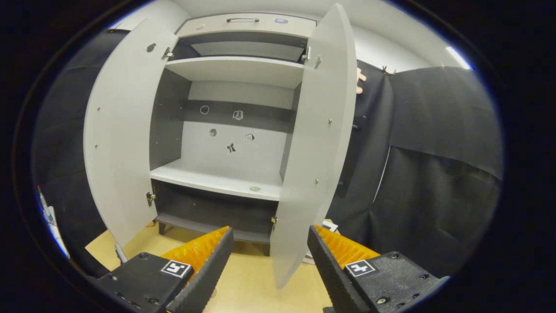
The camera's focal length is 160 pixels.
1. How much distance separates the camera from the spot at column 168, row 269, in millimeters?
Approximately 48 mm.
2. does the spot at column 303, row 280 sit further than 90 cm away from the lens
No.
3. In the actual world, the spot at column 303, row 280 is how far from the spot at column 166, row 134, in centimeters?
81.5 cm or so.
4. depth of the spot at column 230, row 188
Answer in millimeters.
That's 486 mm.
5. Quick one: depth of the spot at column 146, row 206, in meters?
Around 0.393 m.
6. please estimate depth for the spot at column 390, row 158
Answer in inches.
Around 36.8 in.
